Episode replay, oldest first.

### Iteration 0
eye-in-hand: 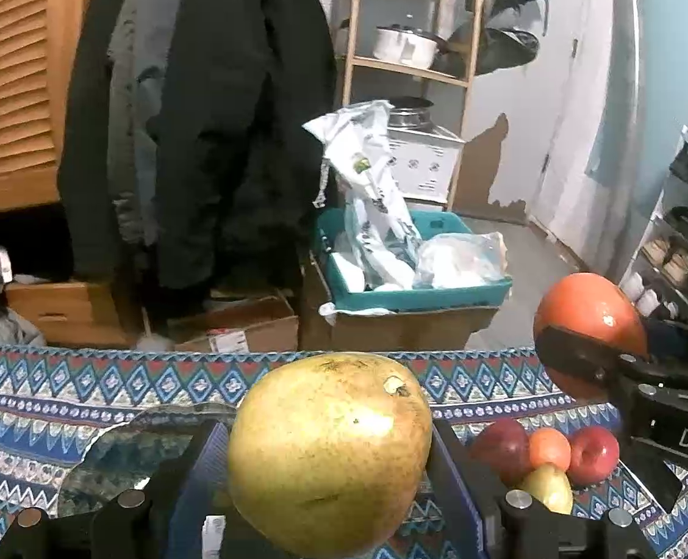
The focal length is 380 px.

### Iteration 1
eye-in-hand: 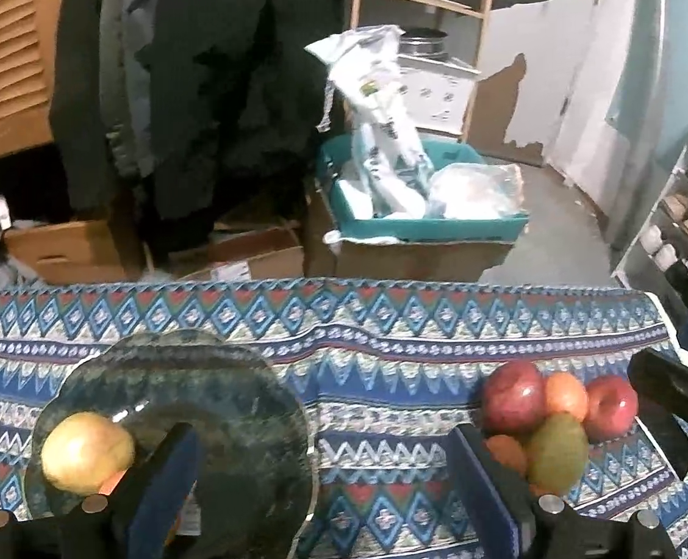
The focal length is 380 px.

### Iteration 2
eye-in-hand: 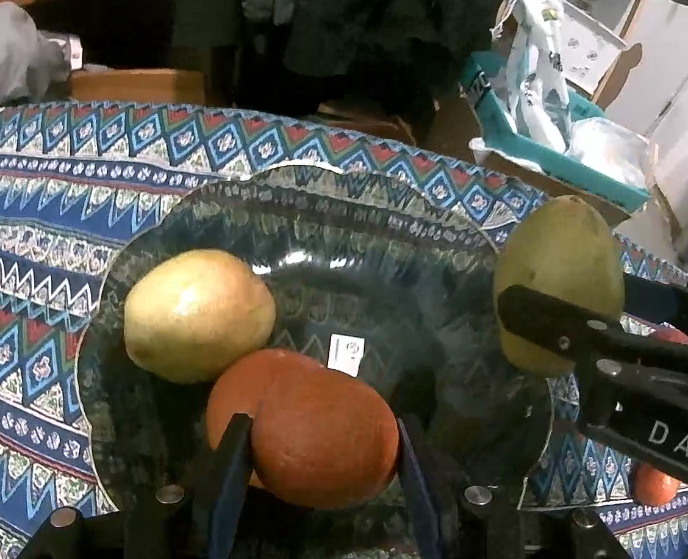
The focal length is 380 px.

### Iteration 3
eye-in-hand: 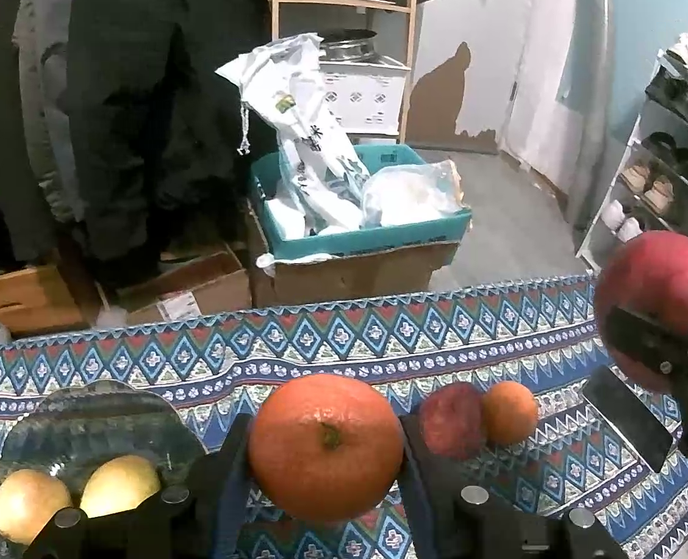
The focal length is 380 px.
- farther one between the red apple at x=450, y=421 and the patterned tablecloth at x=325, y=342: The patterned tablecloth.
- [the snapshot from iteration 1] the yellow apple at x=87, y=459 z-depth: 203 millimetres.
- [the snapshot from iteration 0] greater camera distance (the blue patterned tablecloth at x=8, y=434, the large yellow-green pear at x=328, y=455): The blue patterned tablecloth.
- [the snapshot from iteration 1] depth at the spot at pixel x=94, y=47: 384 millimetres.
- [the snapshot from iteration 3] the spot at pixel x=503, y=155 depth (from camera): 1826 millimetres.
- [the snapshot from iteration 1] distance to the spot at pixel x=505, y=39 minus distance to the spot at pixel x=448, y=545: 1079 millimetres.
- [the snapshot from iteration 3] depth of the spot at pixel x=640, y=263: 119 millimetres.
